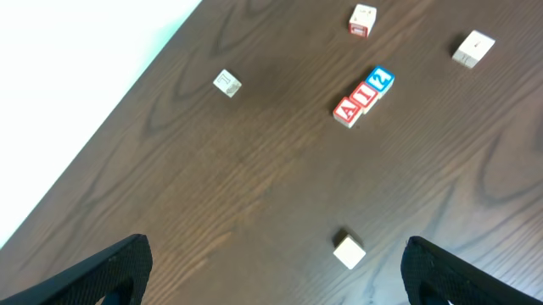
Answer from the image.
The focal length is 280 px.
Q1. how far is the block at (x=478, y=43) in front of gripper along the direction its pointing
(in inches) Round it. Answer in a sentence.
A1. Depth-wise, along the approach, the block at (x=478, y=43) lies in front of the fingers by 12 in.

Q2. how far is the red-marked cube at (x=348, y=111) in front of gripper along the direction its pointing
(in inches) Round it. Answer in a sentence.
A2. Depth-wise, along the approach, the red-marked cube at (x=348, y=111) lies in front of the fingers by 12 in.

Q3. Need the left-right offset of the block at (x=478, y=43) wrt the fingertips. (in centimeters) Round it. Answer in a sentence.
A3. To line the gripper up with the block at (x=478, y=43), it needs to move 27 cm to the right.

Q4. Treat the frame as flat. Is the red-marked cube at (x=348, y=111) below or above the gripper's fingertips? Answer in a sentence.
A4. In the frame, the red-marked cube at (x=348, y=111) is above the gripper's fingertips.

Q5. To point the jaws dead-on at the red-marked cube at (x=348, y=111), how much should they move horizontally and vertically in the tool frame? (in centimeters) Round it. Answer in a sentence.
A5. The sideways and vertical offset from the gripper's axis to the red-marked cube at (x=348, y=111) is 11 cm to the right and 5 cm down.

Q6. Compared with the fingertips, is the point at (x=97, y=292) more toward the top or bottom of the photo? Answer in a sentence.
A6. The point at (x=97, y=292) is nearer the bottom of the photo than the fingertips.

